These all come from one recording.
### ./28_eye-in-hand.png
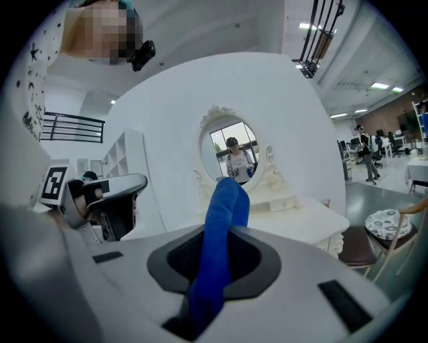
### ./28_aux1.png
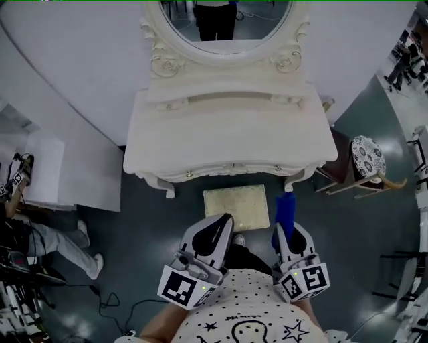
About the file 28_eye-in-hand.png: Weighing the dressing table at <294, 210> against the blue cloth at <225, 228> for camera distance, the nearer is the blue cloth.
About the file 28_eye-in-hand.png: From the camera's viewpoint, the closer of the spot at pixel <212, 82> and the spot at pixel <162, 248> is the spot at pixel <162, 248>.
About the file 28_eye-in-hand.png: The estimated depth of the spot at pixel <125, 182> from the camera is 13 centimeters.
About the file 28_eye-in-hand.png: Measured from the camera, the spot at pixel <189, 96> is 83 centimeters away.
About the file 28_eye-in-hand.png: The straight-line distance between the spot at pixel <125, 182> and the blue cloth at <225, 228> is 17 centimeters.
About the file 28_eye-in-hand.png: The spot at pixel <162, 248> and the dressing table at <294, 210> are 67 centimeters apart.
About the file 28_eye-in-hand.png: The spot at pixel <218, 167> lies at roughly 81 centimeters from the camera.
